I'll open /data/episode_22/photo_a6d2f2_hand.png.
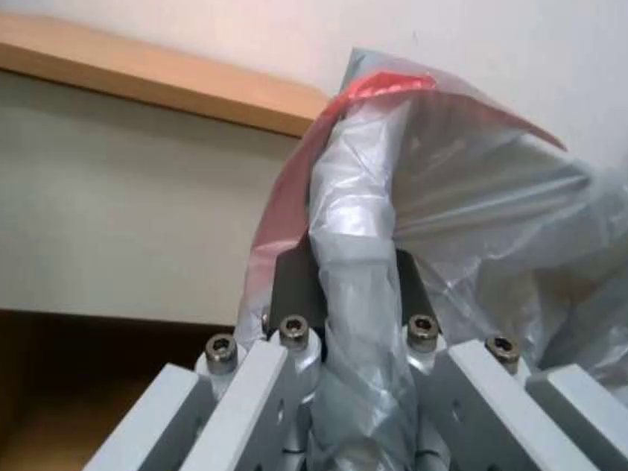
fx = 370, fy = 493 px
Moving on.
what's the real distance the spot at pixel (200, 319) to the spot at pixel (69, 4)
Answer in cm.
Looks like 40.4 cm.
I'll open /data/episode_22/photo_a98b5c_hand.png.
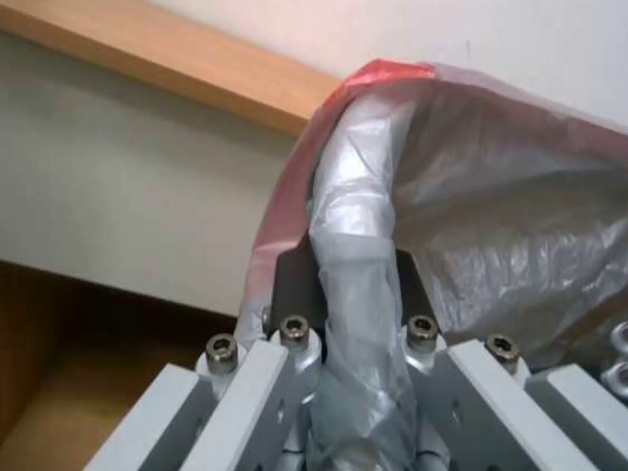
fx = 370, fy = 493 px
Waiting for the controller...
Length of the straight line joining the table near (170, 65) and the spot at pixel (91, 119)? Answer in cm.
approx 6.8 cm
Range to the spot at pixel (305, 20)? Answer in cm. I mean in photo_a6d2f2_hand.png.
The spot at pixel (305, 20) sits about 57.1 cm away.
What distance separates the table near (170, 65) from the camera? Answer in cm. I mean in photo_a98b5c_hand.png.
I'd estimate 25.4 cm.
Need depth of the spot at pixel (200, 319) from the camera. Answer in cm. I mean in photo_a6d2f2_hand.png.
Approximately 32.8 cm.
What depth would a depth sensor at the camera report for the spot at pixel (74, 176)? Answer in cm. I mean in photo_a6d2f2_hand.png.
Estimated at 26.0 cm.
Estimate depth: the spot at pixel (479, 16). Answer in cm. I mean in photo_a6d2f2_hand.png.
That's 64.6 cm.
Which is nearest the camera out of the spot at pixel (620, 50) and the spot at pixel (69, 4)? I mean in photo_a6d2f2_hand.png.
The spot at pixel (69, 4) is closest.
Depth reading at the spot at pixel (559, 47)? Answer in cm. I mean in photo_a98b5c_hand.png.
That's 62.4 cm.
